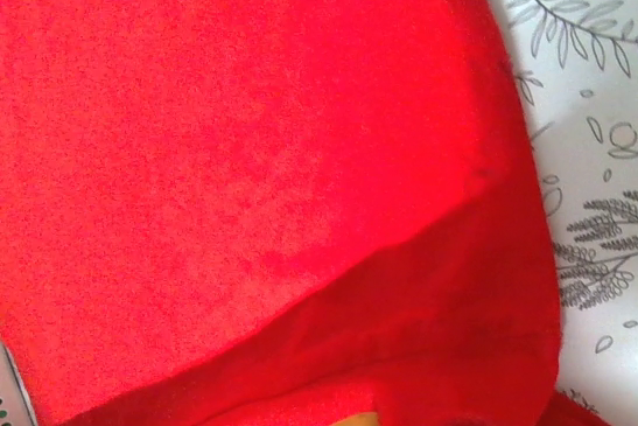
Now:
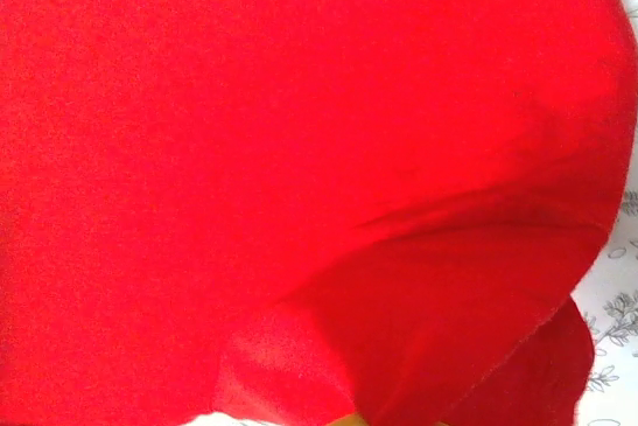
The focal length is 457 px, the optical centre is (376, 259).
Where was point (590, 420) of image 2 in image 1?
out of view
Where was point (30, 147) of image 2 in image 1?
out of view
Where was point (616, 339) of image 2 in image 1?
out of view
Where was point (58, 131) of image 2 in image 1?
out of view
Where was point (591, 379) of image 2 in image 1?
out of view
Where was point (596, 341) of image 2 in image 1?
out of view
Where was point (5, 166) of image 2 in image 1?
out of view
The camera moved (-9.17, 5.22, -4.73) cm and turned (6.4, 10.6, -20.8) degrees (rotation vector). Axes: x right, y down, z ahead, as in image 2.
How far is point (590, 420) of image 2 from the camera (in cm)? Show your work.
Same point in image 1: out of view, so can't triangulate
Depth ≈ 17.9 cm
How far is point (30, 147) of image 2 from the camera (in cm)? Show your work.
Same point in image 1: out of view, so can't triangulate
Depth ≈ 21.7 cm
